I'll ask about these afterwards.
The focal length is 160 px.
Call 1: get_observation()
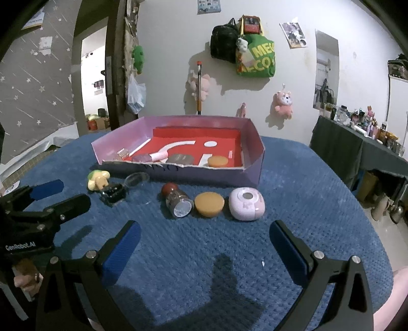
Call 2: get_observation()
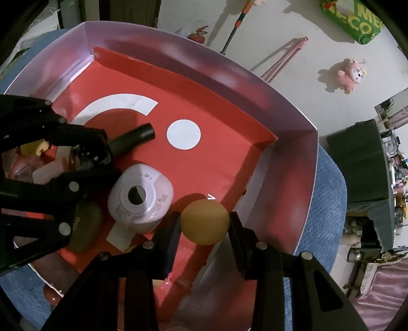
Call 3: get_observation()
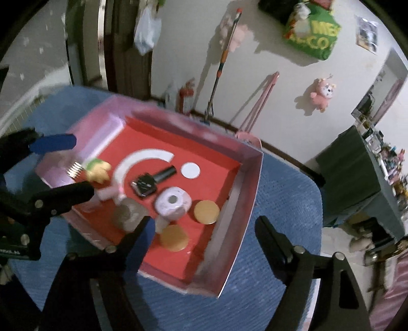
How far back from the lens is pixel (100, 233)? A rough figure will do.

approximately 0.19 m

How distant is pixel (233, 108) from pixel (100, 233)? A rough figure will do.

approximately 1.32 m

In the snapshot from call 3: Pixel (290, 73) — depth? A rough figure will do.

approximately 0.81 m

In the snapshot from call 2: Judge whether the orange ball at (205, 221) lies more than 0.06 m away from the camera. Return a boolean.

true

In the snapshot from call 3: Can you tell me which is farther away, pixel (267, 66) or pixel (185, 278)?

pixel (267, 66)

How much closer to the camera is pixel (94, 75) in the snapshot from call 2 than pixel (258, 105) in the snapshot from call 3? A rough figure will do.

0.99 m

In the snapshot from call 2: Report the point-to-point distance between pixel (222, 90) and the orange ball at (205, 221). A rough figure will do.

approximately 0.11 m

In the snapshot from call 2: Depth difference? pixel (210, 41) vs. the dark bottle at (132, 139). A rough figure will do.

approximately 0.75 m

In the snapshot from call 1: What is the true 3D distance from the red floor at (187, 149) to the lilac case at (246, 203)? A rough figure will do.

approximately 0.23 m

